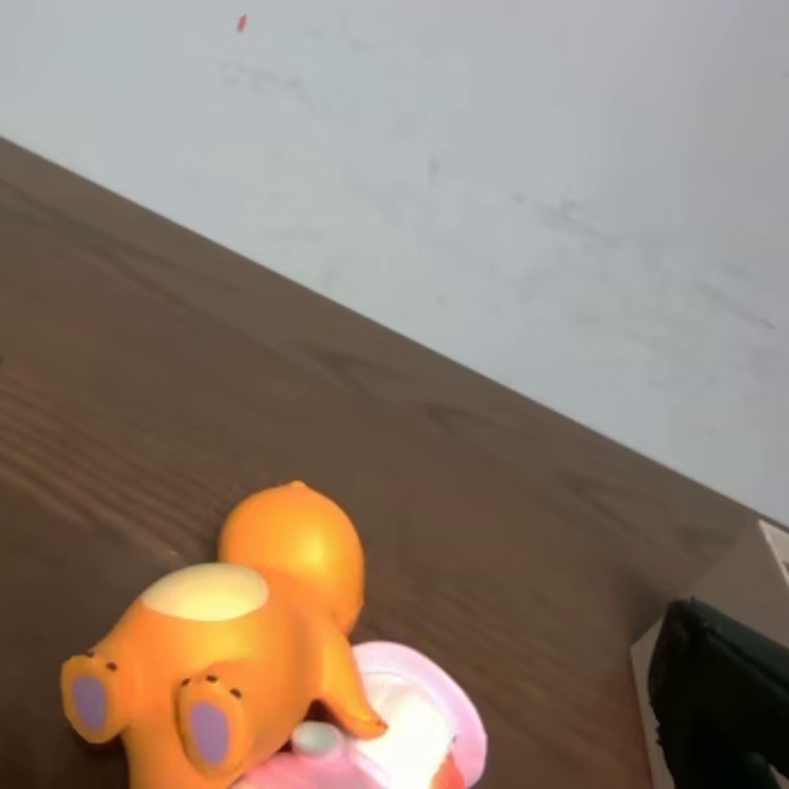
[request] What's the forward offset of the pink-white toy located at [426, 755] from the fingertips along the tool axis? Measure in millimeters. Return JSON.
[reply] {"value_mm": 89}
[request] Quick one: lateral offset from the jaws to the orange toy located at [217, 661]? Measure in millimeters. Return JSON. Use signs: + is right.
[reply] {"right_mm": -19}
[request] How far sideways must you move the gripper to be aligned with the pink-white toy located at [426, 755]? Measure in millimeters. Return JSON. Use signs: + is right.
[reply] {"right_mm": 45}
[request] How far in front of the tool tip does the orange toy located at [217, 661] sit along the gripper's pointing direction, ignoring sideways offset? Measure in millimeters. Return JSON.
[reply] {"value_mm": 84}
